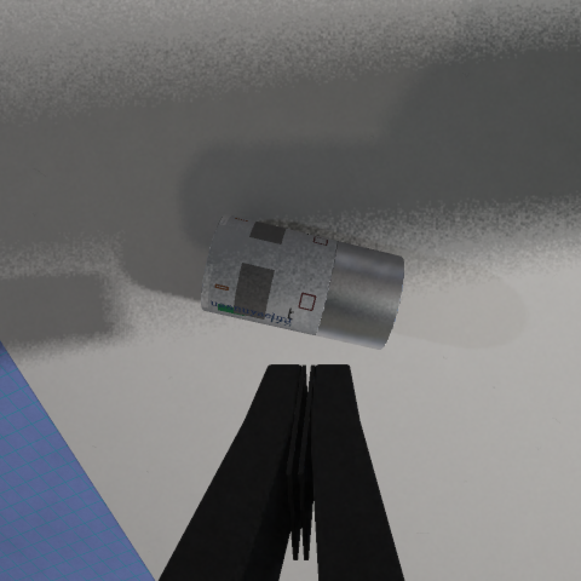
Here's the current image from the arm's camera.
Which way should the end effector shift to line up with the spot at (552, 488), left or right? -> right
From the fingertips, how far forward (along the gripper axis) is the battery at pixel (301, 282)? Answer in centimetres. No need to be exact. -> 4
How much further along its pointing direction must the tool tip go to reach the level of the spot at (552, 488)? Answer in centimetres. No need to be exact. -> 7
